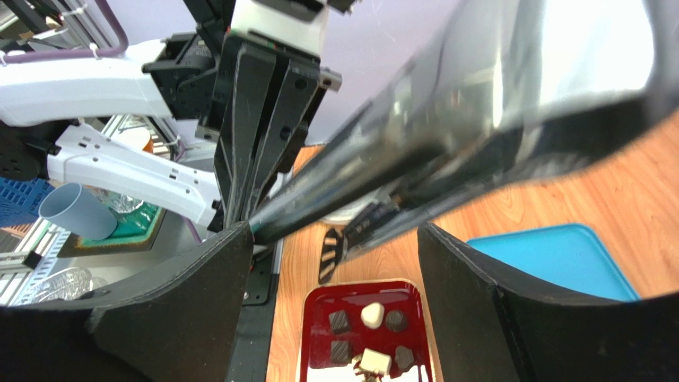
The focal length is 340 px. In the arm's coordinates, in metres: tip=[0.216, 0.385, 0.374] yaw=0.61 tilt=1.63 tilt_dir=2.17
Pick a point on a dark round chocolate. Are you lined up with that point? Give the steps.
Dark round chocolate: pixel (397, 321)
Spot straight below the gripper: below the image
Gap right in the image ≈ 0.025 m
Gap up in the image ≈ 0.090 m
Image right, in the arm's axes = (cos(yaw), sin(yaw)) = (cos(0.61), sin(0.61)) = (0.820, 0.573)
Image up, in the arm's axes = (-sin(yaw), cos(yaw)) = (-0.573, 0.820)
Move = gap right × image right + gap up × image up = 0.025 × (0.820, 0.573) + 0.090 × (-0.573, 0.820) = (-0.031, 0.088) m
New position = tip + move = (0.216, 0.385) + (-0.031, 0.088) = (0.185, 0.473) m
Distance to move = √((-0.031)² + 0.088²) = 0.093 m
Lined up (within 0.02 m)? 0.093 ≥ 0.02, so no
